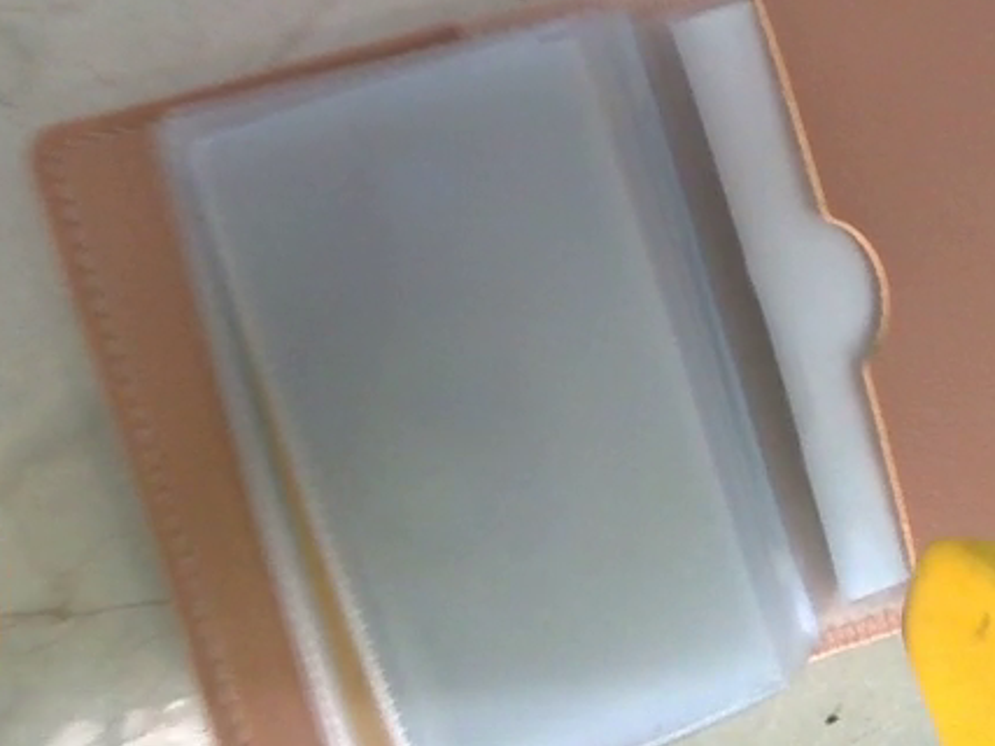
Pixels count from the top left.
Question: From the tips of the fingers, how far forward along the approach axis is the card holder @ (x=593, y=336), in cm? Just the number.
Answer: 3.8

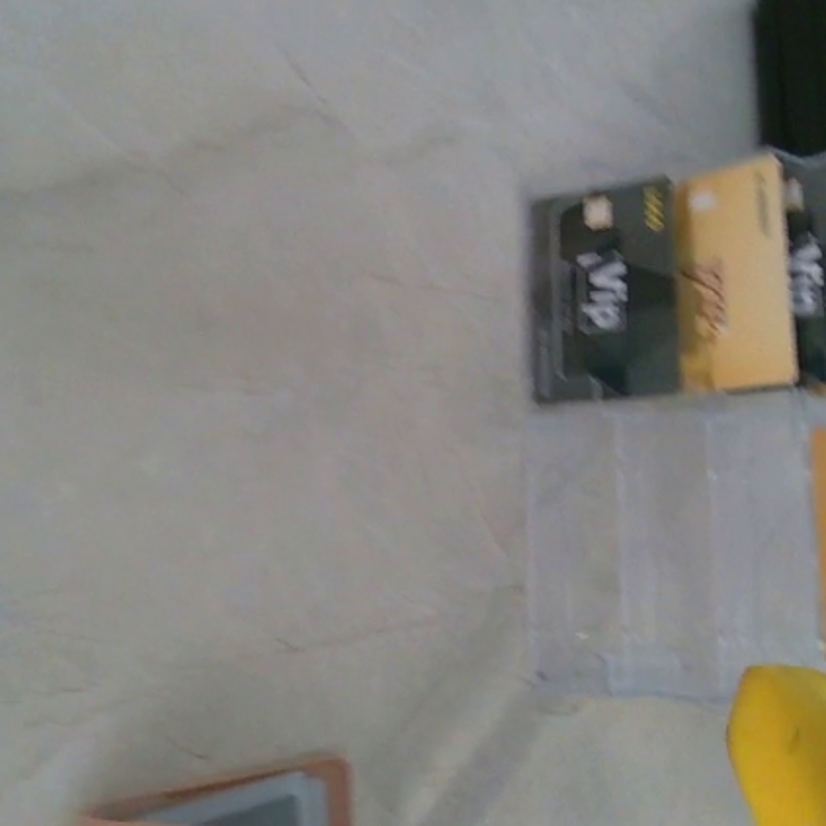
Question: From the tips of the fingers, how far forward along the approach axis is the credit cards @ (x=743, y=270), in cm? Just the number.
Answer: 20.9

